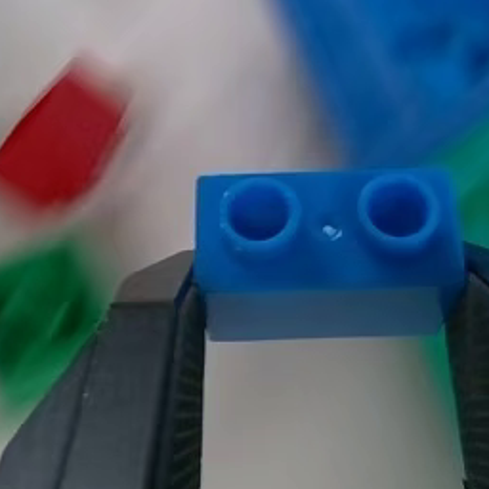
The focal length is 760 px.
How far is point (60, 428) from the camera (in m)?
0.064
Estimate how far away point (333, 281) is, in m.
0.089
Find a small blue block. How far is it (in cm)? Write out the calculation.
Pixel: (327, 255)
Opposite edges: (195, 258), (462, 251)
Span in the image = sqrt((462 - 195)**2 + (258 - 251)**2) = 267 px
Physical span ~ 3.2 cm
Distance from the camera = focal length * physical span / span in the image = 760 * 3.2 / 267 = 9.1 cm
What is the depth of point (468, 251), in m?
0.094
